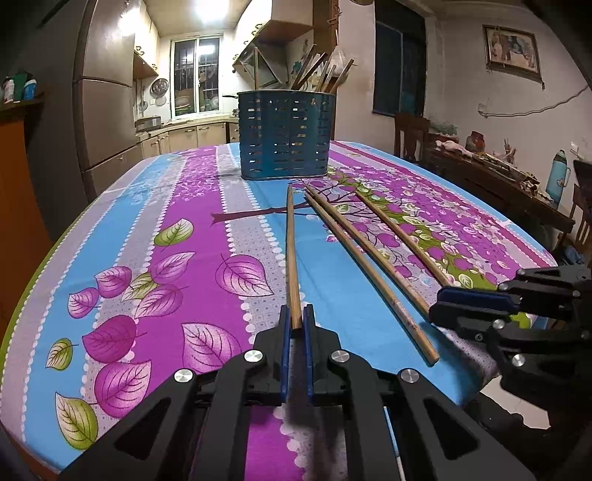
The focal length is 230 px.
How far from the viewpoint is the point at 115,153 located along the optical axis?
0.69 metres

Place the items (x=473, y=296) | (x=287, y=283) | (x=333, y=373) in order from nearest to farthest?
(x=333, y=373) < (x=473, y=296) < (x=287, y=283)

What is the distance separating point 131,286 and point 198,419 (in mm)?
135

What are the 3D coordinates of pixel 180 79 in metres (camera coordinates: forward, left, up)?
(2.322, 1.703, 2.565)

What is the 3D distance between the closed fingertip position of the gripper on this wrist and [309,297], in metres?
0.02

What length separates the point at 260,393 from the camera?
66mm

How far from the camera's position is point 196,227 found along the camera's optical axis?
8.69 inches

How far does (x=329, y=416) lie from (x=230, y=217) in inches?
8.21

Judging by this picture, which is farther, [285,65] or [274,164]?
[285,65]

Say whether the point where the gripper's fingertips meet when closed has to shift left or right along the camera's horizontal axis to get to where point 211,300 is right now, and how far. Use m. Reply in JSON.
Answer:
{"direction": "left", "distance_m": 0.056}

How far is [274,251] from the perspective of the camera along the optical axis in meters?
0.19

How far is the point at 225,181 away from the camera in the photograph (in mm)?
336

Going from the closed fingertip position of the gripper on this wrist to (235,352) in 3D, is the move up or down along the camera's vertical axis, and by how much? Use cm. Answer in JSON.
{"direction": "down", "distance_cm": 2.0}

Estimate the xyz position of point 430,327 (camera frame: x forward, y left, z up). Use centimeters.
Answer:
(12.7, -9.0, -5.0)

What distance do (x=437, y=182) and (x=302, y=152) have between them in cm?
32.2

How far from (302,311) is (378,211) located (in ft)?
0.56

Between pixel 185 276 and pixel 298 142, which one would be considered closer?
pixel 185 276

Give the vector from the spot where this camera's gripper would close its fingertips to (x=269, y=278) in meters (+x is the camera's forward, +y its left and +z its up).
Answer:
(0.033, 0.018, 0.016)

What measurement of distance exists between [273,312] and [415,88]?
100.97 inches

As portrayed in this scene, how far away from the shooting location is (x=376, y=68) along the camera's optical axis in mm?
1328

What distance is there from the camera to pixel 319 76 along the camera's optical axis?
127.2 centimetres

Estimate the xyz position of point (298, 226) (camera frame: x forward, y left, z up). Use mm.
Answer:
(226, -3, 26)

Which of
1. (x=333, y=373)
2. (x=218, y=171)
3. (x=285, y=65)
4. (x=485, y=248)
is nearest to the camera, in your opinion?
(x=333, y=373)

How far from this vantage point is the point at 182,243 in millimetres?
197

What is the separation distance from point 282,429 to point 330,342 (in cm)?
4.8

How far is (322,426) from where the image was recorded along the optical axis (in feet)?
0.27

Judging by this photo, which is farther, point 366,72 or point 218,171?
point 366,72
